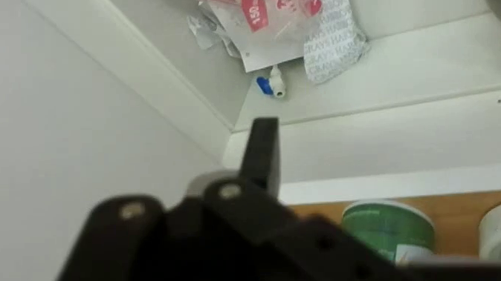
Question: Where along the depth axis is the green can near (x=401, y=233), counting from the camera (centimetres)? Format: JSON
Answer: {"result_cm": 35.6}

